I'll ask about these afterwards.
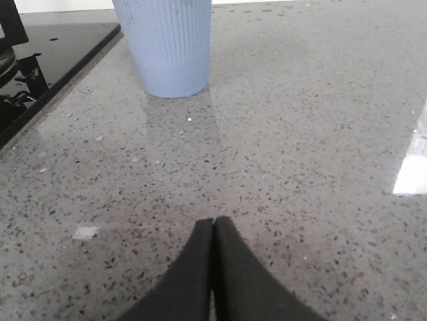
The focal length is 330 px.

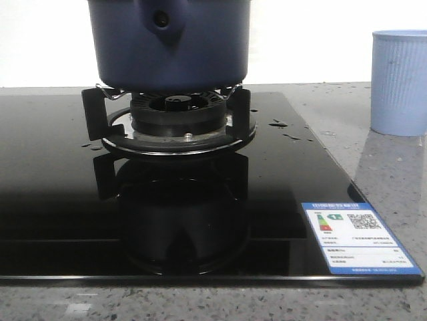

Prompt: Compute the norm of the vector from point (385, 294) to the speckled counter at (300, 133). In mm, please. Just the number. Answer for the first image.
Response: 113

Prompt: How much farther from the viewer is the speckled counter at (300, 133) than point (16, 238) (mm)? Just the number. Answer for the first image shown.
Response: 56

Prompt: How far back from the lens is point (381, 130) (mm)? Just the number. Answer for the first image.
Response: 216

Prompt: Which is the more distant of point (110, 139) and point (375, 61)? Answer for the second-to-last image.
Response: point (375, 61)

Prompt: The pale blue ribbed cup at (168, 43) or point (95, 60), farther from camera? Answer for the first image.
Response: point (95, 60)

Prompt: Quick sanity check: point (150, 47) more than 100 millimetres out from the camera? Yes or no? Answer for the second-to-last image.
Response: yes

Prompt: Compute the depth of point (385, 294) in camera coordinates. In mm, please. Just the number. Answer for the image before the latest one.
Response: 129

